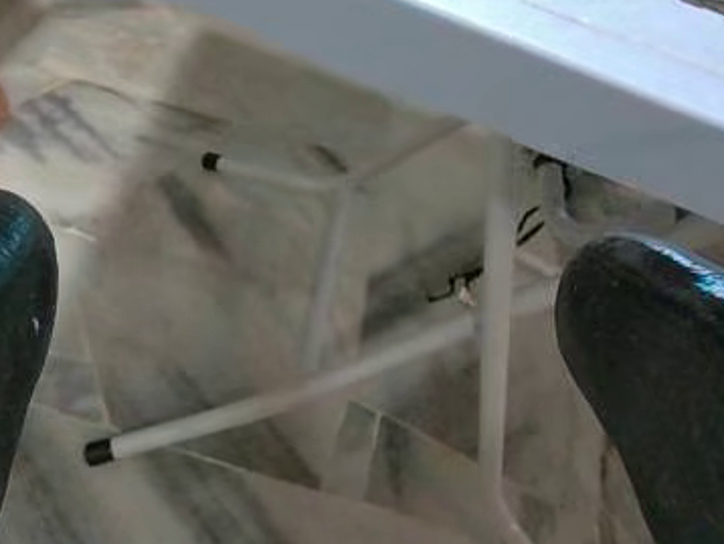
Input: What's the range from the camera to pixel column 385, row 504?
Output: 97.7 centimeters.
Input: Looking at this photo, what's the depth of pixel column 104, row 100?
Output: 116.6 centimeters.
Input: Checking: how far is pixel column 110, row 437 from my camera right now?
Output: 87.2 centimeters.
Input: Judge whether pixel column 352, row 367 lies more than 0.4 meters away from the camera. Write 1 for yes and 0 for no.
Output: 1
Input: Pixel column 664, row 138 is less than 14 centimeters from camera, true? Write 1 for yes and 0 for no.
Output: 0
